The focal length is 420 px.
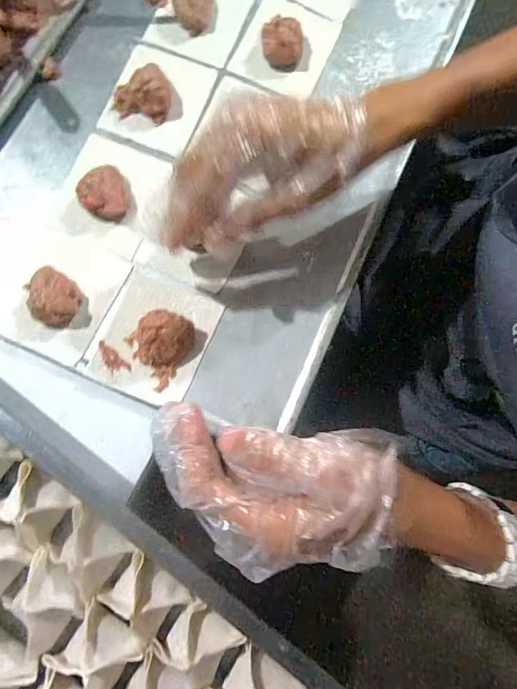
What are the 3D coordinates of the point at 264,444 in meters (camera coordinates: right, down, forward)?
(0.002, 0.045, 0.189)

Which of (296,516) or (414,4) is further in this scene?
(414,4)

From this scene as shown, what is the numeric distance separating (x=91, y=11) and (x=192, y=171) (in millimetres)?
241

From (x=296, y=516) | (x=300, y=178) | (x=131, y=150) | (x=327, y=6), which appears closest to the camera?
(x=296, y=516)

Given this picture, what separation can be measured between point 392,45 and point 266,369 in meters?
0.30

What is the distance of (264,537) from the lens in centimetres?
18.4

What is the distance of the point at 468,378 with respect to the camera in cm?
34.9

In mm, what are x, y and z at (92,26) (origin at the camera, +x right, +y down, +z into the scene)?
(-140, -268, 352)

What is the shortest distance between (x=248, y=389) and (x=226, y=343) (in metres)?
0.04

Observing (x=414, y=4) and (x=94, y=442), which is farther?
(x=414, y=4)

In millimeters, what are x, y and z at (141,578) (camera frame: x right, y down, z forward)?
(-71, 141, 252)

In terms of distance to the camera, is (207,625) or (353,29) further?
(353,29)

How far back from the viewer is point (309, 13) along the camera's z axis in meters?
0.36

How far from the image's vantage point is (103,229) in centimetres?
31.9

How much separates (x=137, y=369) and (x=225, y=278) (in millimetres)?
93

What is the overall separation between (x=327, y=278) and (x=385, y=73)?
19.2cm

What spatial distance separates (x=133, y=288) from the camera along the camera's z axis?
0.31 metres

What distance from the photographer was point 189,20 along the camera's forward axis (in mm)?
349

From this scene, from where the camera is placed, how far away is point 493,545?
0.686ft

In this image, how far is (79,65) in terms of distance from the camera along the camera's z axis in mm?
349

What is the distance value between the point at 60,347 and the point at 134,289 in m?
0.07

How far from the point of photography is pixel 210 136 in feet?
0.77

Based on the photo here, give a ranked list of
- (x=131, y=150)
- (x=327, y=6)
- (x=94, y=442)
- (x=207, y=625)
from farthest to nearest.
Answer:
(x=327, y=6) → (x=131, y=150) → (x=94, y=442) → (x=207, y=625)
